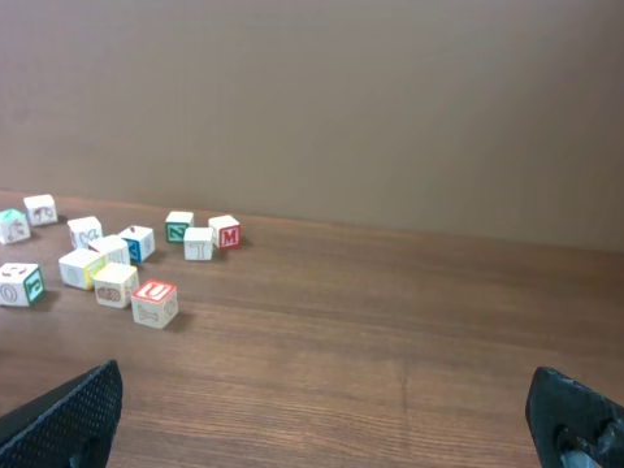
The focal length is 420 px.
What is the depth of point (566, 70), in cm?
53.2
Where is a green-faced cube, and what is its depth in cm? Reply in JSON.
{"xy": [14, 281], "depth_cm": 38.5}
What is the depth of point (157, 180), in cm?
62.5
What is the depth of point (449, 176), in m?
0.60
